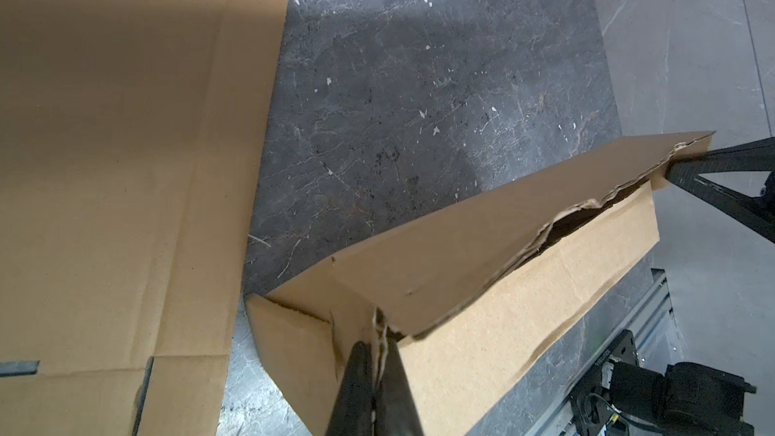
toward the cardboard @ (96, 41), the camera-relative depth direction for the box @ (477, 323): farther
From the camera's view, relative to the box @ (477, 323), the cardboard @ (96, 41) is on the left.
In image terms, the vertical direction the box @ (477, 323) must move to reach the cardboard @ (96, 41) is up.
